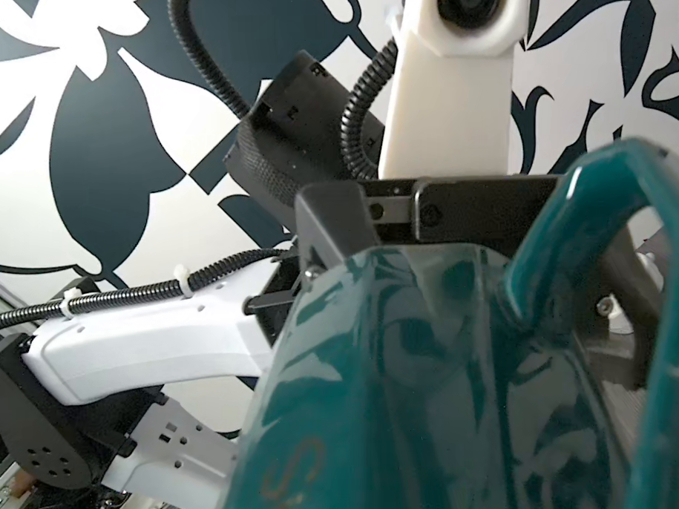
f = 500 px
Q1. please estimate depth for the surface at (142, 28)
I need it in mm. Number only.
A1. 641

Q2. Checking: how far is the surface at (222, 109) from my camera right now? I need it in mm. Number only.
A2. 664

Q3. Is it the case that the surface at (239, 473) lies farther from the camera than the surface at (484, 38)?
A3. no

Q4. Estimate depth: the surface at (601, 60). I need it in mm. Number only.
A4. 624

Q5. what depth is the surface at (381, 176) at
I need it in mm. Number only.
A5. 192

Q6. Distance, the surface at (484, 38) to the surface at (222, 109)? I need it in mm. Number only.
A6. 557

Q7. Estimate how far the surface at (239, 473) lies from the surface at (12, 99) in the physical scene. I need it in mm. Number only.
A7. 722

